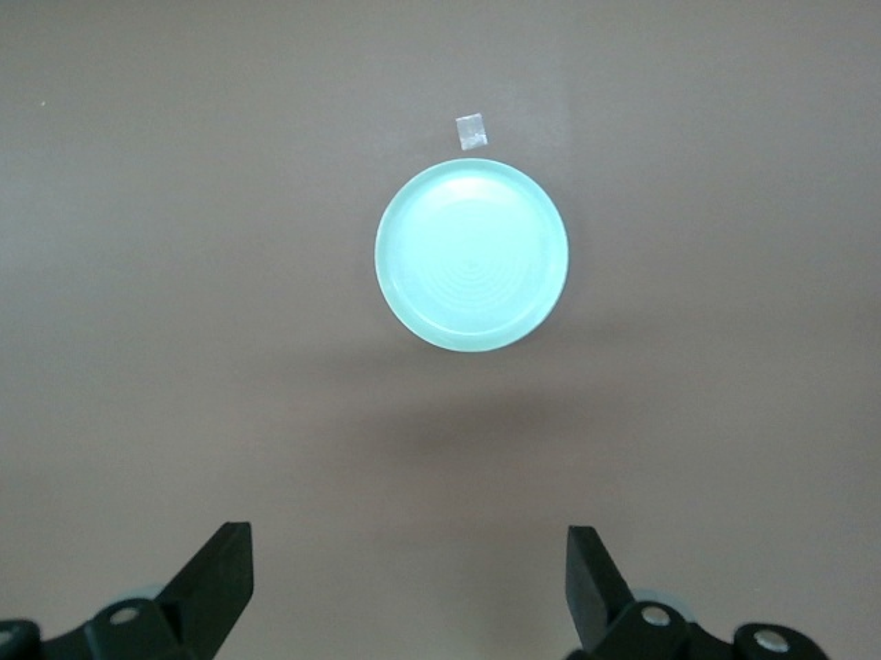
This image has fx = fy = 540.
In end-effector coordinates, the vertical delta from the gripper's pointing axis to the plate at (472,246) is 4.6 in up.
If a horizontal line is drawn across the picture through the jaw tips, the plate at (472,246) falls above it.
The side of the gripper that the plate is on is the right.
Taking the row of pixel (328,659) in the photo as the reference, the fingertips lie above it.
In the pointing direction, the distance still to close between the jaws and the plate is 14.6 in.
